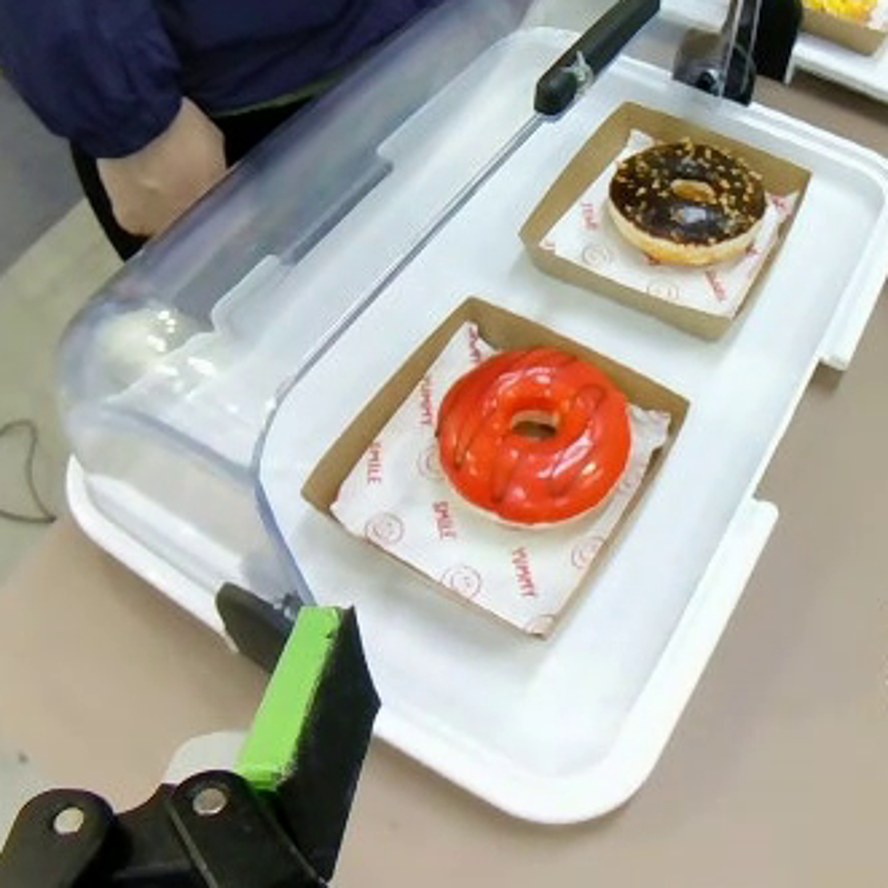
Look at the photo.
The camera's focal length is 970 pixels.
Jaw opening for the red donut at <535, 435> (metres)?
~0.089 m
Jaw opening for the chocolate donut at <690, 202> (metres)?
~0.094 m
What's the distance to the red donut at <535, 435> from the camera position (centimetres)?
~46.3 cm
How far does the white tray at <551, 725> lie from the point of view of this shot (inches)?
~15.6 in
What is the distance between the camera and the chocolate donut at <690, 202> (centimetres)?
~56.5 cm
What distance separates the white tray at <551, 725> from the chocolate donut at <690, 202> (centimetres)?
~31.2 cm
